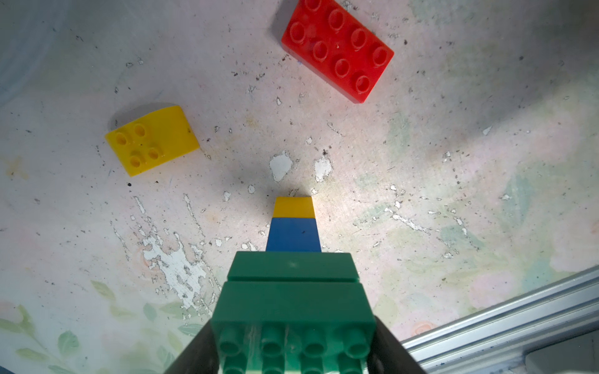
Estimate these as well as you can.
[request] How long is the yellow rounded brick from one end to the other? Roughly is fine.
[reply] Looks like 6 centimeters.
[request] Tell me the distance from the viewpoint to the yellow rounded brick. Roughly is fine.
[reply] 15 centimeters.
